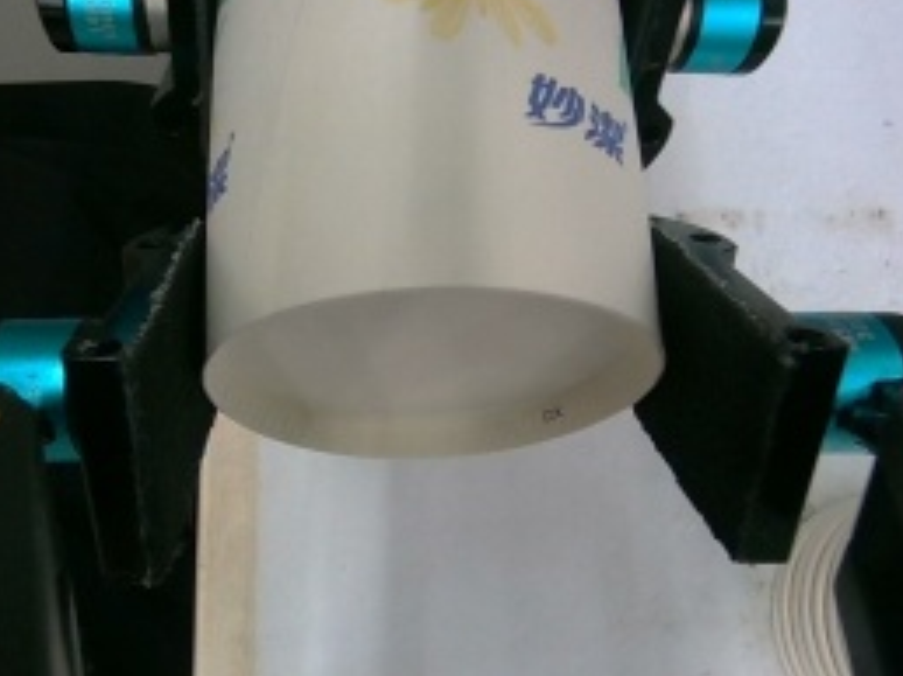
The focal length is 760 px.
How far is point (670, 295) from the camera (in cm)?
9.4
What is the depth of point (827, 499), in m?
0.226
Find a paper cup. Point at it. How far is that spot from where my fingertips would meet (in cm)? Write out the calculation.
Where the fingertips would meet: pixel (419, 359), depth ≈ 11.2 cm
Paper cup: pixel (428, 271), depth ≈ 7.4 cm
Ahead = object depth − fingertip depth = 7.4 − 11.2 = -3.8 cm
Right of the fingertips ≈ -0.2 cm
Down from the fingertips ≈ -1.1 cm
Straight-line distance = √(ahead² + right² + down²) = √((-3.8)² + (-0.2)² + (-1.1)²) = 4.0 cm
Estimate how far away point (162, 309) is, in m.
0.084
